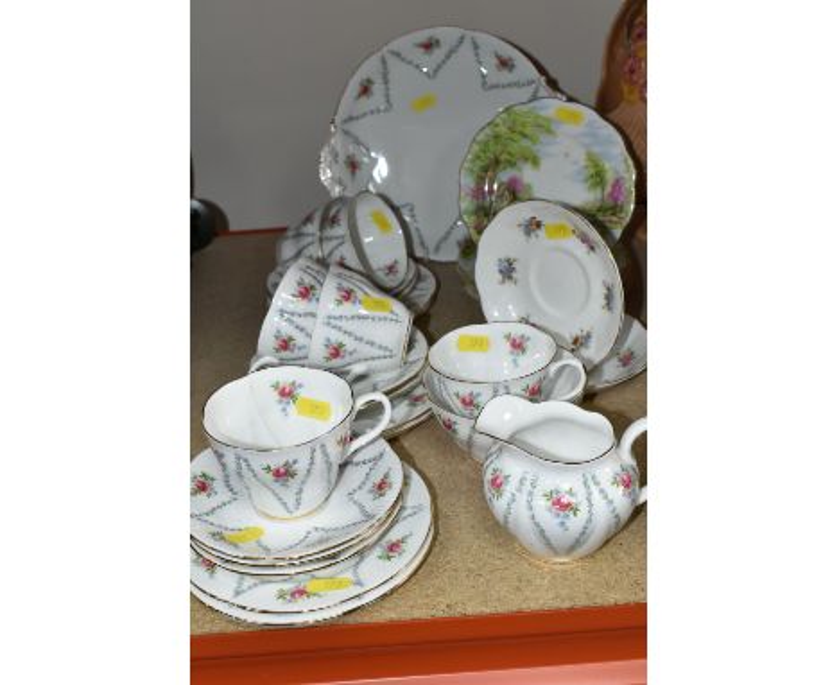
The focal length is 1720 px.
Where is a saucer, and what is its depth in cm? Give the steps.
Position in the image: (320, 612)
Endpoints: (198, 599), (422, 563)
Size in pixels = √((422 − 198)² + (599 − 563)²) = 227 px
Real size ≈ 13.2 cm
Depth = focal length × real size ÷ size in pixels = 1720 × 13.2 ÷ 227 = 100.0 cm
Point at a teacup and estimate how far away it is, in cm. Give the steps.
Position in the image: (287, 434)
Endpoints: (214, 449), (389, 415)
Size in pixels = √((389 − 214)² + (449 − 415)²) = 178 px
Real size ≈ 11.3 cm
Depth = focal length × real size ÷ size in pixels = 1720 × 11.3 ÷ 178 = 109.2 cm
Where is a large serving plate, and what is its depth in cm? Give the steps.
Position in the image: (423, 124)
Endpoints: (380, 192), (481, 33)
Size in pixels = √((481 − 380)² + (192 − 33)²) = 188 px
Real size ≈ 16.4 cm
Depth = focal length × real size ÷ size in pixels = 1720 × 16.4 ÷ 188 = 150.0 cm
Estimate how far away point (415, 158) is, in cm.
150.8
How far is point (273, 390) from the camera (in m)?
1.114
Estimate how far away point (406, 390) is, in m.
1.231
